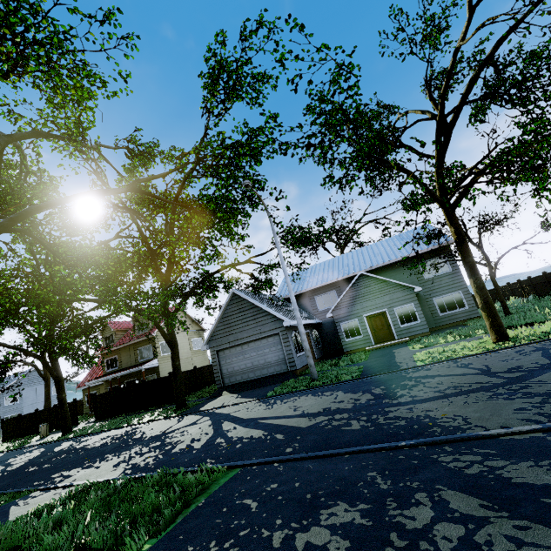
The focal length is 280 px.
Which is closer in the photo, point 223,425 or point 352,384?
point 223,425

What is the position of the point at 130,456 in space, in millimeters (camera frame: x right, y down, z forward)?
(-4629, 5769, 8829)

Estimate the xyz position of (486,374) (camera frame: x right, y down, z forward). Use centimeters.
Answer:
(554, 262, 733)

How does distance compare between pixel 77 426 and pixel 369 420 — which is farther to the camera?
pixel 77 426

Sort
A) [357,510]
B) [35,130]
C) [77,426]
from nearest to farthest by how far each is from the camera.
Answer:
1. [357,510]
2. [35,130]
3. [77,426]

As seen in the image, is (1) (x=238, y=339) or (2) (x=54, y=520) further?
(1) (x=238, y=339)

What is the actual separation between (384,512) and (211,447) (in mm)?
5674

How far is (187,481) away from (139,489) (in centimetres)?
140

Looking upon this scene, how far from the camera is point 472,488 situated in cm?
302

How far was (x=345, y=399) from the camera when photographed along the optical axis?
876cm

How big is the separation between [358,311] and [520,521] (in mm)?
19015

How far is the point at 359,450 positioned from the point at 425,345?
11.8 meters

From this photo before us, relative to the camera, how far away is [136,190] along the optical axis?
37.9 ft

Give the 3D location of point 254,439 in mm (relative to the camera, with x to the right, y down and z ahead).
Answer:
(-540, 4229, 7168)

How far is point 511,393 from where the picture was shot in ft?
18.5

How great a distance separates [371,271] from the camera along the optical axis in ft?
78.4

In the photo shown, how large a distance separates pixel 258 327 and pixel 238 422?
9228 millimetres

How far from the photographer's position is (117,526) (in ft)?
13.4

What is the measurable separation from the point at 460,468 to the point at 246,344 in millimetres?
16066

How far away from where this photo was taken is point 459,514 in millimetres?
2698

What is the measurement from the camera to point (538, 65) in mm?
9702

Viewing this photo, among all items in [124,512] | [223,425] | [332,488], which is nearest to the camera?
[332,488]

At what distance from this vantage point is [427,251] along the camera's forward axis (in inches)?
867
